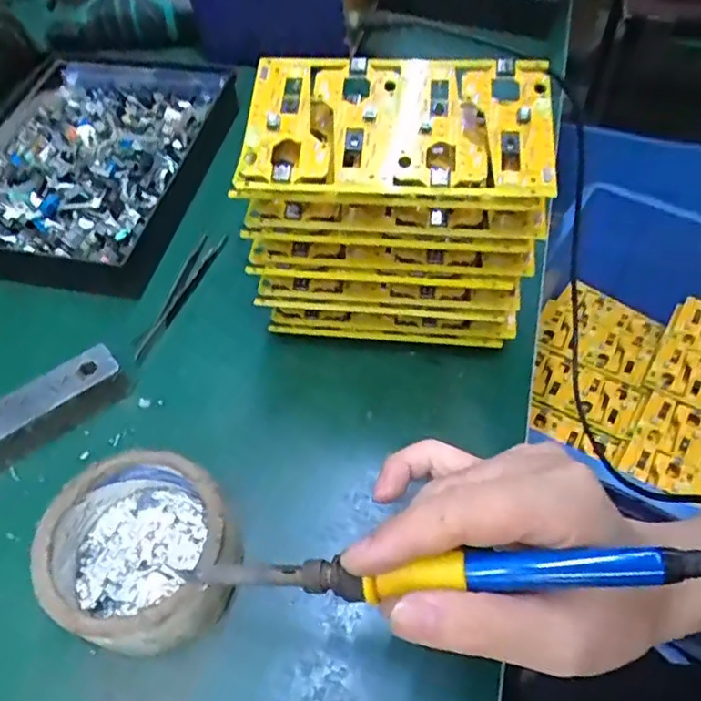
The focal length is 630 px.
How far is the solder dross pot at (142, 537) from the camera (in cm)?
30.1
